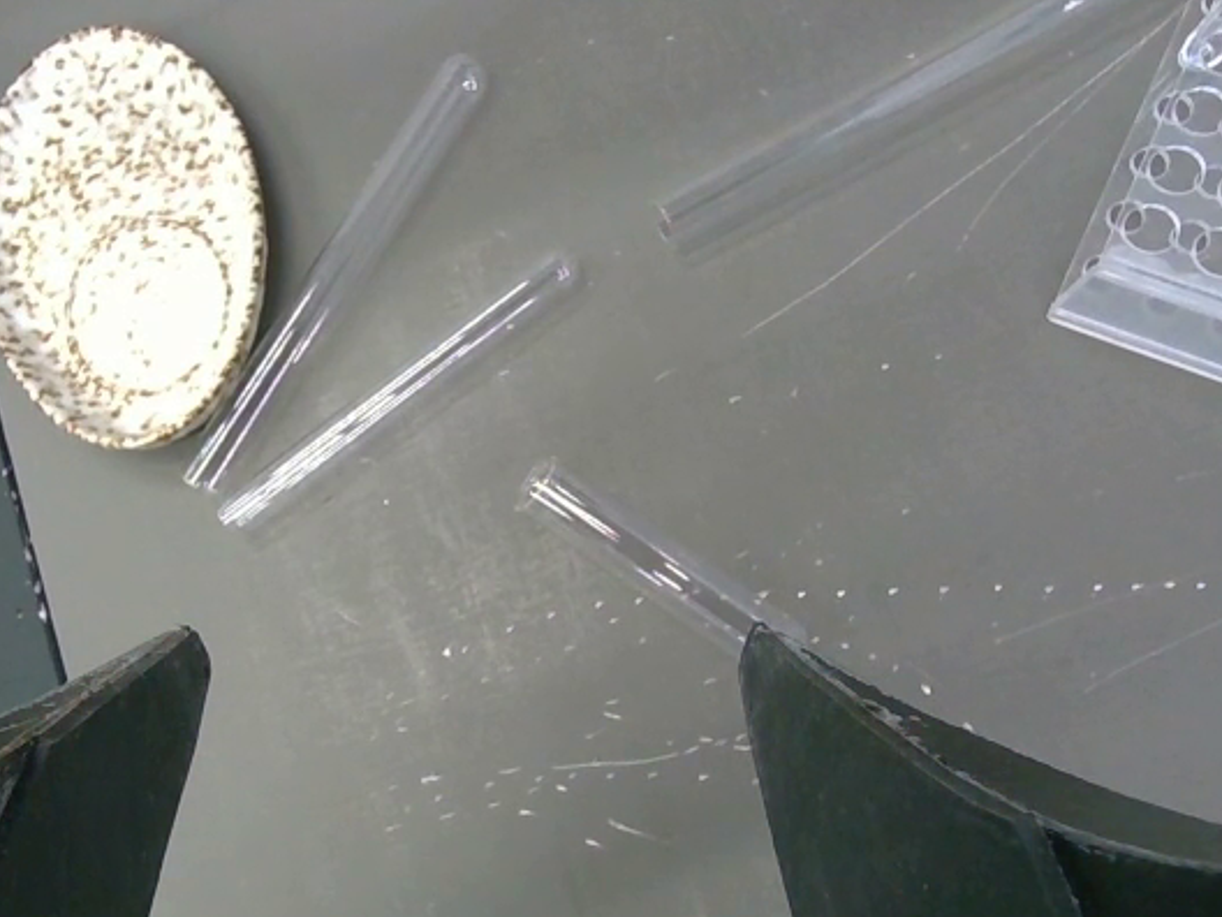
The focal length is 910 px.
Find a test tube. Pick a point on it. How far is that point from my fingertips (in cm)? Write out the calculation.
Where the fingertips would meet: pixel (472, 656), depth ≈ 14.9 cm
Test tube: pixel (343, 265), depth ≈ 32.4 cm
Forward = object depth - fingertip depth = 32.4 - 14.9 = 17.5 cm
Right of the fingertips ≈ -5.0 cm
Down from the fingertips ≈ -11.6 cm
Total distance = √(forward² + right² + down²) = √(17.5² + (-5.0)² + (-11.6)²) = 21.6 cm
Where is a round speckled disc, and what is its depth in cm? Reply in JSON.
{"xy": [116, 223], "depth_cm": 33.7}
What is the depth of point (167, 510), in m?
0.322
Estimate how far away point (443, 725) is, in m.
0.296
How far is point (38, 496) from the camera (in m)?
0.331
